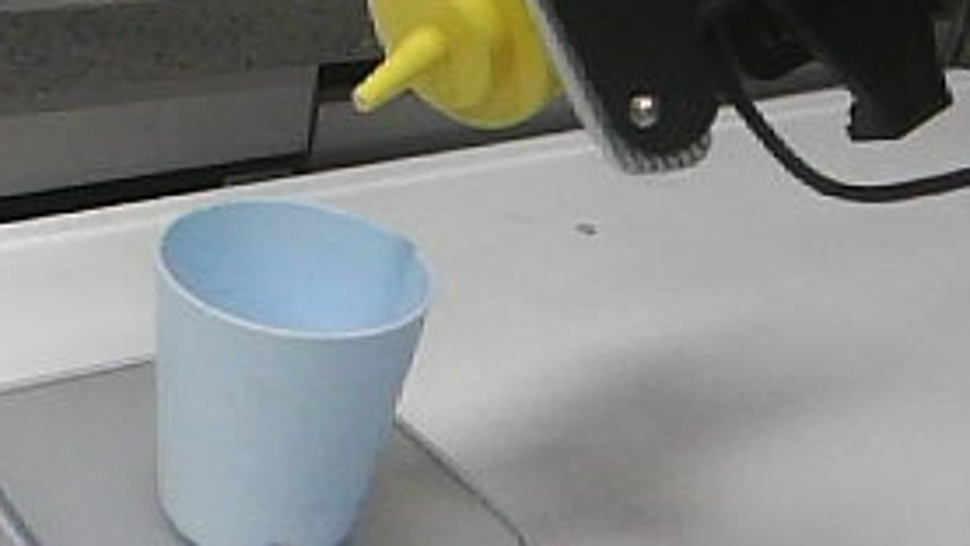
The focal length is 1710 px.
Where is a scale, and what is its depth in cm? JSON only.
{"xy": [36, 467], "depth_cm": 50.1}
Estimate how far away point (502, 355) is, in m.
0.67
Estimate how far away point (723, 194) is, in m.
0.83
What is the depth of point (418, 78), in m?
0.44
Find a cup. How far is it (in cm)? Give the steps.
Pixel: (292, 302)
Edge pixels: (159, 381), (400, 381)
Apparent size = 400 − 159 = 241 px
Actual size ≈ 6.4 cm
Distance from the camera = focal length × actual size / apparent size = 1710 × 6.4 / 241 = 45.4 cm
